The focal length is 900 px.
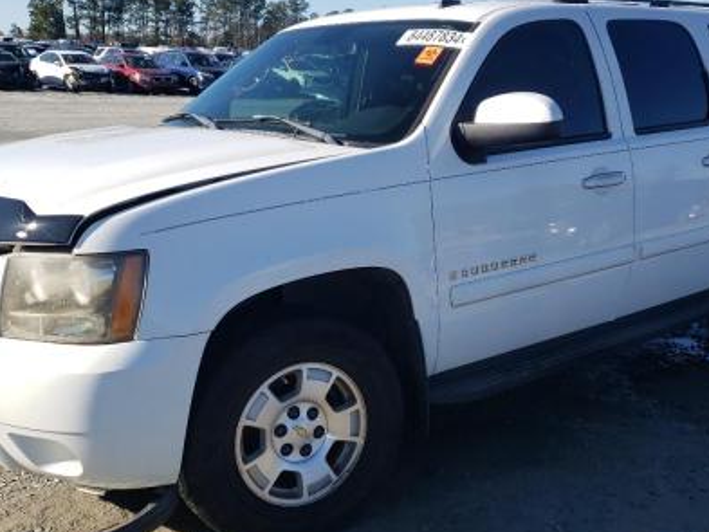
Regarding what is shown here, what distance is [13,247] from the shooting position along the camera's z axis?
2.84m

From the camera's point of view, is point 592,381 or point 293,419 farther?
point 592,381

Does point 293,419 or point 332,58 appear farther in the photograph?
point 332,58

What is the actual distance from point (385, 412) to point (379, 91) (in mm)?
1324

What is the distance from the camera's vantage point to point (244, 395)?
3.02m

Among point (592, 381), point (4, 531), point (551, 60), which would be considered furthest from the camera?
point (592, 381)

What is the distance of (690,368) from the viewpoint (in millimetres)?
5466

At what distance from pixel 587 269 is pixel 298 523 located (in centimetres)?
176

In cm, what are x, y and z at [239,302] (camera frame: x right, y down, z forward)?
(-37, 12, 294)

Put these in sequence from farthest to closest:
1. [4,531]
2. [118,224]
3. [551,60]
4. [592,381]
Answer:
[592,381] > [551,60] > [4,531] > [118,224]

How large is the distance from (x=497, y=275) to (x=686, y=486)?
128 cm

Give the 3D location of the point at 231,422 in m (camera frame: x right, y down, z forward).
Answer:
(-0.41, 0.53, 3.01)

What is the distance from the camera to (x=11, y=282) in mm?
2816

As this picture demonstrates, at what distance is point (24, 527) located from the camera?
3.42 meters

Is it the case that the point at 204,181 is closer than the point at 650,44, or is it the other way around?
the point at 204,181

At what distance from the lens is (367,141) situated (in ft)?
11.4

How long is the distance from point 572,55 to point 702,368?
2359 millimetres

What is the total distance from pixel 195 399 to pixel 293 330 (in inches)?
15.9

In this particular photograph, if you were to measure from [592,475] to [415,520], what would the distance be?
35.8 inches

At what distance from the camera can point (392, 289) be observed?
3397 millimetres

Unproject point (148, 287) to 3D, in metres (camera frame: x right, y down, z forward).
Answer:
(-0.63, 0.07, 2.77)

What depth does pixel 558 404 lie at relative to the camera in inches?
188

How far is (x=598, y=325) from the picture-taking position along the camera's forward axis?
4291 millimetres
